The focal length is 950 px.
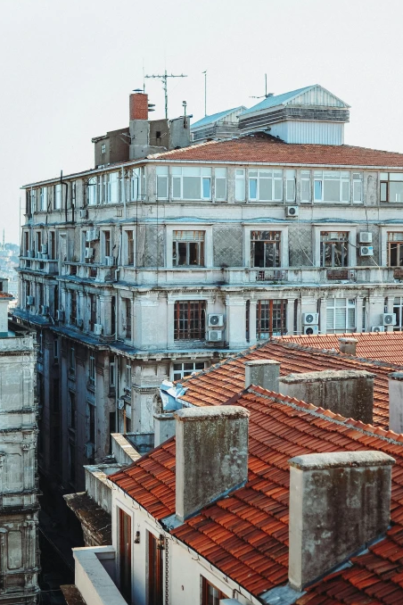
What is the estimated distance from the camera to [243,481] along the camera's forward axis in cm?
1185

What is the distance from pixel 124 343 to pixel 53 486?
45.9 ft

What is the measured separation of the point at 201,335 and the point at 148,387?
3416 mm

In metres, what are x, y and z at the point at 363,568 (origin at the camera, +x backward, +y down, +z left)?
(-9.22, 2.59, -1.58)

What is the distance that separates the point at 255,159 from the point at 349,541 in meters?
35.9

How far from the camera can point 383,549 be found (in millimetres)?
9410

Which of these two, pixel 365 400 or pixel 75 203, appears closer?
pixel 365 400

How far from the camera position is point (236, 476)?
38.8 feet

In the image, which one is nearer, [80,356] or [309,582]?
[309,582]

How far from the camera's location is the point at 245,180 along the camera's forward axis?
4394 centimetres

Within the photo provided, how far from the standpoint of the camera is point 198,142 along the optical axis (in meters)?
55.2

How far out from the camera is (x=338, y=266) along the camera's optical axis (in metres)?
45.8

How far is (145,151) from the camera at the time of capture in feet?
167

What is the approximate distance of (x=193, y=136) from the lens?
58.8 m

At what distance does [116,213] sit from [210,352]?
910 centimetres

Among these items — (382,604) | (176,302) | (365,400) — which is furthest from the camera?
(176,302)

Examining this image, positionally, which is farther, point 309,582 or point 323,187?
point 323,187

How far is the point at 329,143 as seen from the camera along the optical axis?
49138mm

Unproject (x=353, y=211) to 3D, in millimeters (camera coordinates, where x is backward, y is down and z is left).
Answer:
(-45795, -4376, -7350)

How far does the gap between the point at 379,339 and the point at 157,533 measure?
15.7m

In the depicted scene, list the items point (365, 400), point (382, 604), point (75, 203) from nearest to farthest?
point (382, 604), point (365, 400), point (75, 203)

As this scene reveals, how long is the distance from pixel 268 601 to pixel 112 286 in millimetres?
36256

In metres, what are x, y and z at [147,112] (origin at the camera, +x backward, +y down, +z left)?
(-51.37, -10.28, 2.93)
